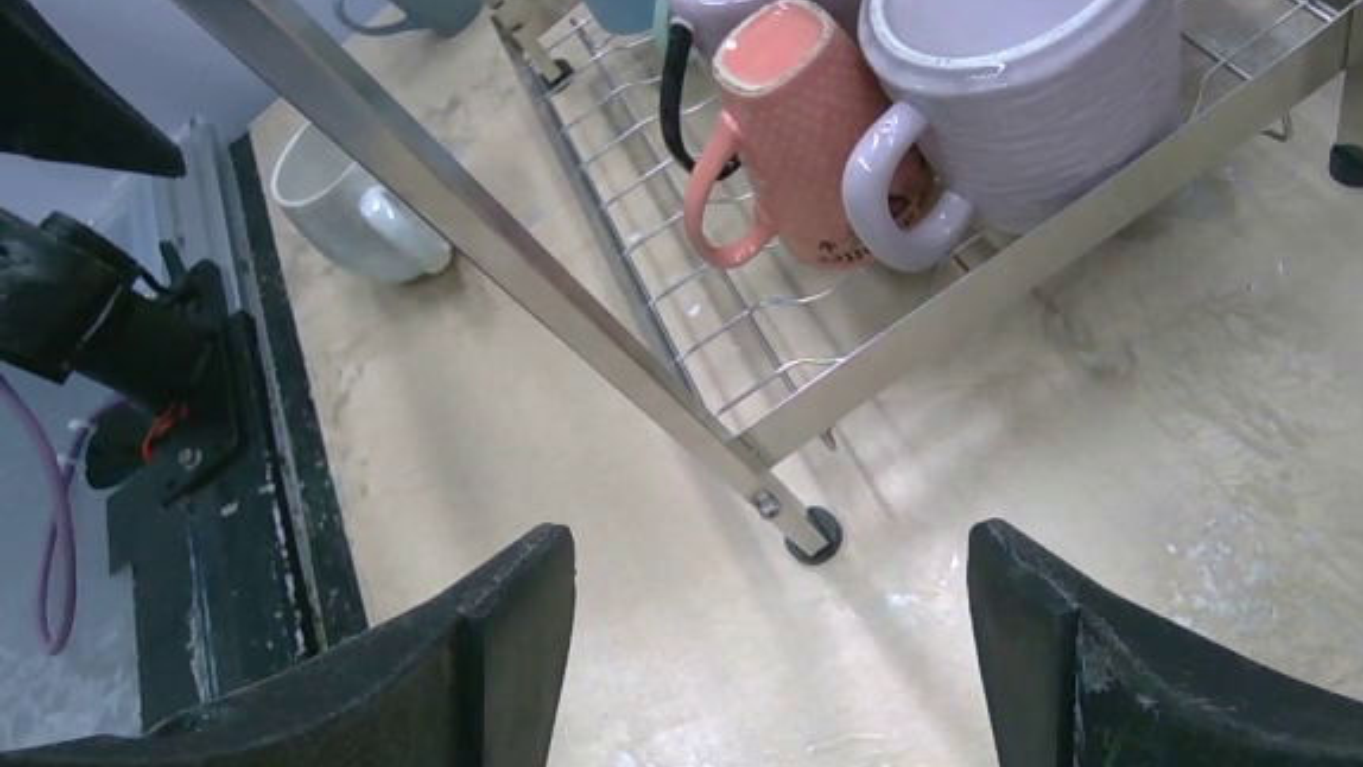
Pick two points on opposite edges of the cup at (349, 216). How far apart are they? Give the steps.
True size: about 10.4 cm
Endpoints: (280, 156), (418, 276)
Size in pixels = sqrt((418 - 280)^2 + (276 - 156)^2) = 183 px
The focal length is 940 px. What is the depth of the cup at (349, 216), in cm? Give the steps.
Distance from the camera = focal length * true size / size in pixels = 940 * 10.4 / 183 = 53.4 cm
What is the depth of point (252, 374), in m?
0.61
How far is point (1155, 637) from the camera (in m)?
0.10
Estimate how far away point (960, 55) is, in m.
0.29
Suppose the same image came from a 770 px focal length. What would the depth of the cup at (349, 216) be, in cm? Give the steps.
Distance from the camera = focal length * true size / size in pixels = 770 * 10.4 / 183 = 43.8 cm
